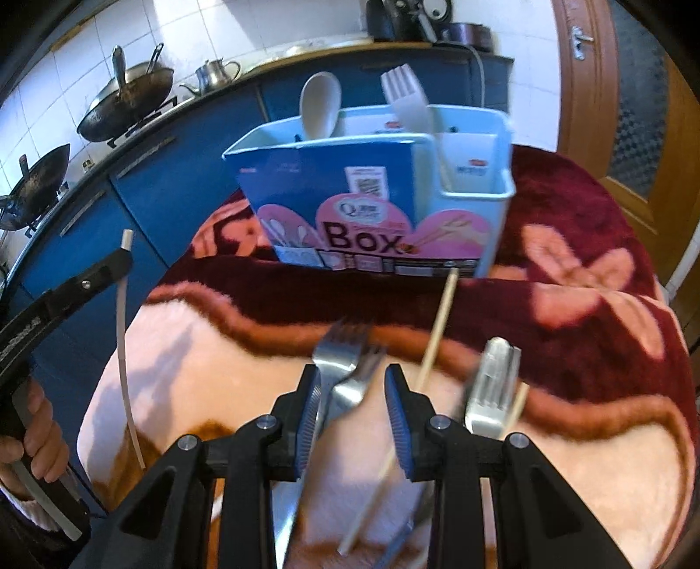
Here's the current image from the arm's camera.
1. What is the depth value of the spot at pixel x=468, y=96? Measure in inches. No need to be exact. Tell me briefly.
Seen from the camera, the spot at pixel x=468, y=96 lies at a depth of 30 inches.
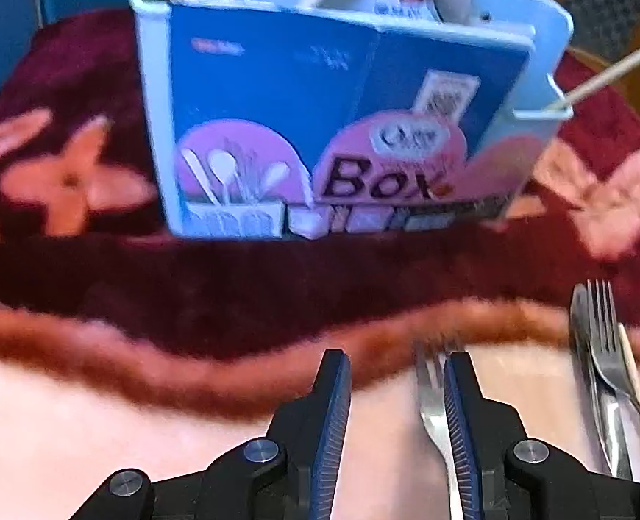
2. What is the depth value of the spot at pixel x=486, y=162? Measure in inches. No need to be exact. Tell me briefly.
Seen from the camera, the spot at pixel x=486, y=162 lies at a depth of 7 inches.
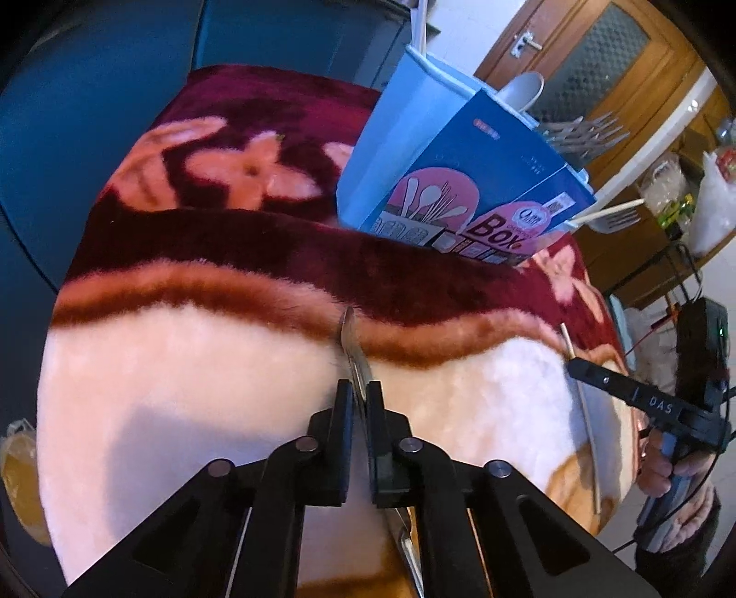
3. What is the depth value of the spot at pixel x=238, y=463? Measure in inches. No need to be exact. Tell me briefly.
Seen from the camera, the spot at pixel x=238, y=463 lies at a depth of 4 inches.
